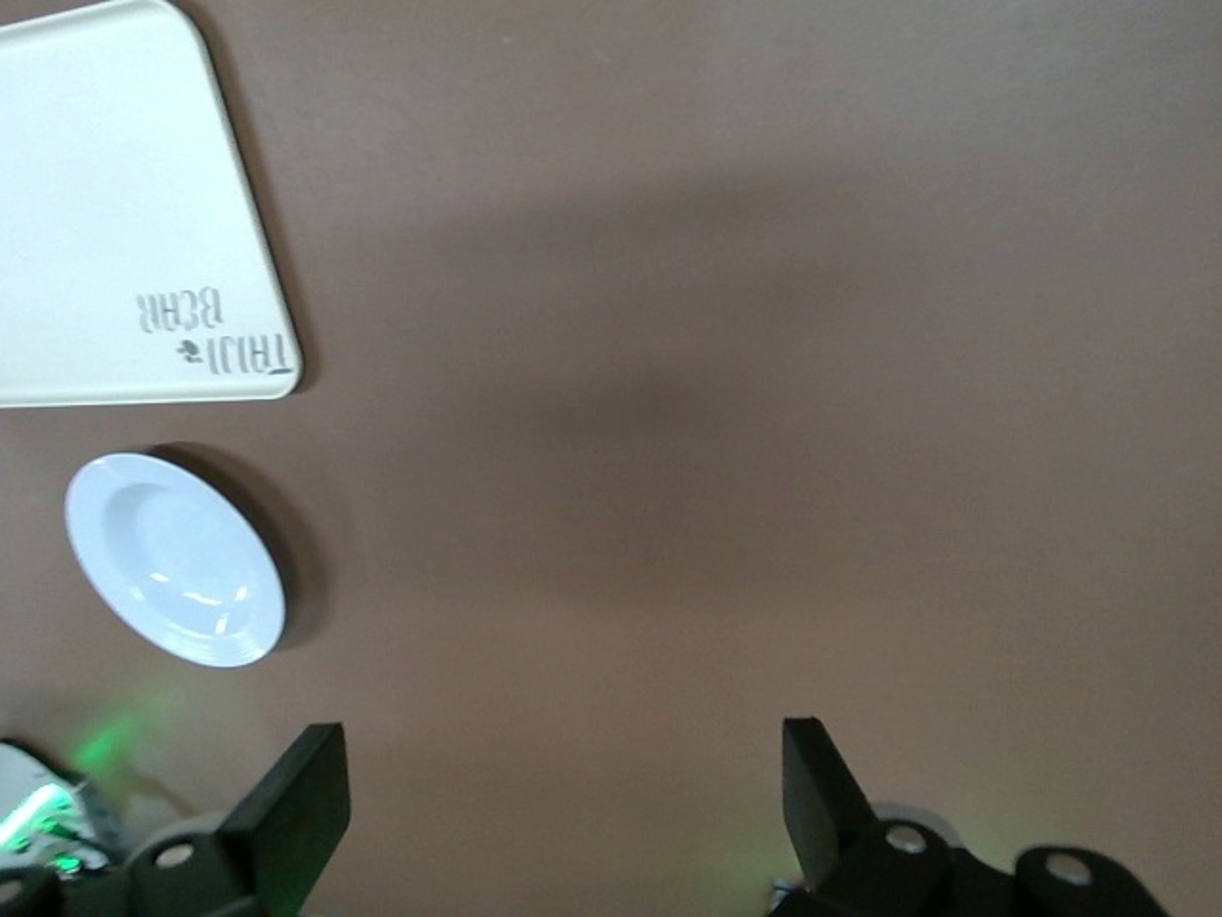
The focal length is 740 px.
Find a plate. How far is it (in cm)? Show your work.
Position in the image: (180, 564)
Edge pixels: (83, 468), (267, 652)
Size in pixels = sqrt((267 - 83)**2 + (652 - 468)**2) = 260 px
Physical size ~ 21.9 cm
Depth = focal length * physical size / size in pixels = 740 * 21.9 / 260 = 62.3 cm
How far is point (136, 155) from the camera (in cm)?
50.9
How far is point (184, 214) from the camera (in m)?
0.519
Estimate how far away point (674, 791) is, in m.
0.637
